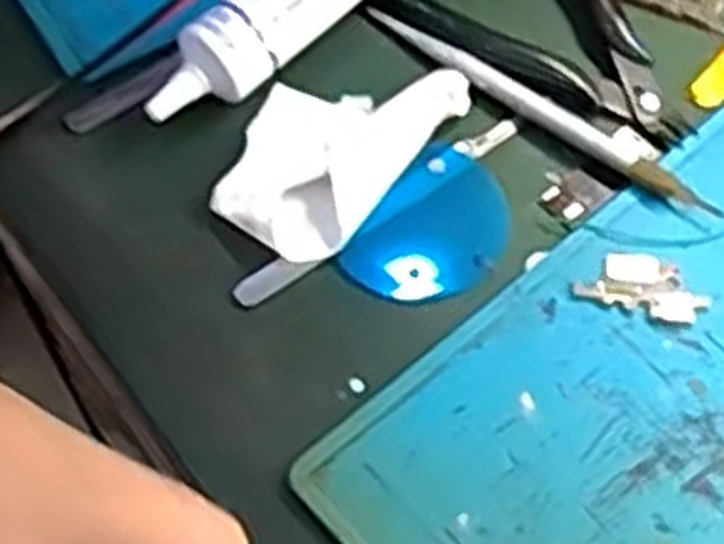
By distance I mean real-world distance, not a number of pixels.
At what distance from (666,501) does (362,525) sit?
9.0 cm

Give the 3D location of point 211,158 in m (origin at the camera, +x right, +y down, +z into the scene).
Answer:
(-0.051, -0.038, 0.418)

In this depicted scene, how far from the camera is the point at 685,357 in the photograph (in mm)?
384

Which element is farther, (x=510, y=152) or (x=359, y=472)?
(x=510, y=152)

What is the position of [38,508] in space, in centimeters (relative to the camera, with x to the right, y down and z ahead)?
(-7.0, 5.2, 26.9)

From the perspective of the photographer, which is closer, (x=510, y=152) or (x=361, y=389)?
(x=361, y=389)

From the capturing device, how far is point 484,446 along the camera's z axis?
1.212 ft

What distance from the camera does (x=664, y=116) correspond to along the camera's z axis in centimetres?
42.8

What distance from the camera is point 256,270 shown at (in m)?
0.400

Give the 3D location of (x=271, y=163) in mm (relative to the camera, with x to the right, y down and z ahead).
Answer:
(-30, -36, 415)

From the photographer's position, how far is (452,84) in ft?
1.412

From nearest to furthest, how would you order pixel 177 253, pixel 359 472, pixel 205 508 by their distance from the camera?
pixel 205 508, pixel 359 472, pixel 177 253

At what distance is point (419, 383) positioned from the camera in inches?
14.96

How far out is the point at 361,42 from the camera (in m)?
0.438

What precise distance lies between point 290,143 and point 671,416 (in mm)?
155

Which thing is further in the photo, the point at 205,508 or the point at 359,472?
the point at 359,472

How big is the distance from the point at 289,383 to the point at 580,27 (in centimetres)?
17.4

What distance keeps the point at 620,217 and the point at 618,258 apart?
0.017m

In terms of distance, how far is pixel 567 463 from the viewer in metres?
0.367

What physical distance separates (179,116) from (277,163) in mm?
39

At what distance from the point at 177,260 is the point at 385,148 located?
3.18 inches

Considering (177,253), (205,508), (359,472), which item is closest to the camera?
(205,508)

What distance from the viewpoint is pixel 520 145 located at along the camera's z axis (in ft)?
1.393
